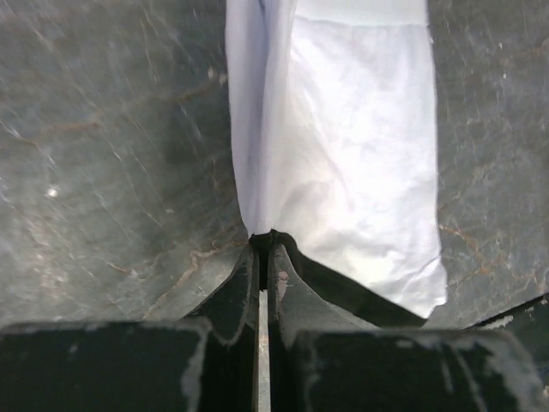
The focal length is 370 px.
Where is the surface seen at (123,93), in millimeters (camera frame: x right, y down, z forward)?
(-80, -60, 195)

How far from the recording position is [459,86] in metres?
0.283

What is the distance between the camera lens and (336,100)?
0.751ft

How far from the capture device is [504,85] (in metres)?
0.302

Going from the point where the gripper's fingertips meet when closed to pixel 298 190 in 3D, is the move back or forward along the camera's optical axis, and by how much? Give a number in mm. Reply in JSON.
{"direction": "forward", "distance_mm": 76}

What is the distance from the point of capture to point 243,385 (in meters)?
0.052

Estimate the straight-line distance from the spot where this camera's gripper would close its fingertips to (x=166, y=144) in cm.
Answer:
9.4

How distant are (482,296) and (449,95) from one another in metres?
0.162

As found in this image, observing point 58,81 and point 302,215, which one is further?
point 302,215

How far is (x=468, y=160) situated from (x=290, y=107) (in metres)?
0.162

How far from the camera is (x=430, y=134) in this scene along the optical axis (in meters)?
0.265

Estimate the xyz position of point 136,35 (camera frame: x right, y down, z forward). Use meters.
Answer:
(-0.074, -0.091, 0.196)

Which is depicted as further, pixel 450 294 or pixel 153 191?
pixel 450 294

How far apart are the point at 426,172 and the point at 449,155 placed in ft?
0.106

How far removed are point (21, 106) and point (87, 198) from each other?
0.053 m

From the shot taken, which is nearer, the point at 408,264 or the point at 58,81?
the point at 58,81

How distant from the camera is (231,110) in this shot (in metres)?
0.213

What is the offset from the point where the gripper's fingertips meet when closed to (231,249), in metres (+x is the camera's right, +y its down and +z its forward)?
(-0.022, 0.007, 0.071)

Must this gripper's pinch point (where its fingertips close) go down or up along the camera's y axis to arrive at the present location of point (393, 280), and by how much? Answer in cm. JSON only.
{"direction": "down", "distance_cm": 3.3}

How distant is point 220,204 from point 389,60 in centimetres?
14.6

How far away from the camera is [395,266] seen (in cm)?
26.1

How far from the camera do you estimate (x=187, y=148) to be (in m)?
0.208

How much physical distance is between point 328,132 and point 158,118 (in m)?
0.100

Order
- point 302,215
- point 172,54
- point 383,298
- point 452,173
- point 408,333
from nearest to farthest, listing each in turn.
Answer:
point 408,333
point 172,54
point 302,215
point 383,298
point 452,173

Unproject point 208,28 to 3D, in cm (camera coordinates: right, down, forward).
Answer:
(-3.8, -10.1, 21.0)

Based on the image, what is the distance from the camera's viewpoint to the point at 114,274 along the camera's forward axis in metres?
0.196

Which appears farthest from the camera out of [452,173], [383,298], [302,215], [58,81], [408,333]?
[452,173]
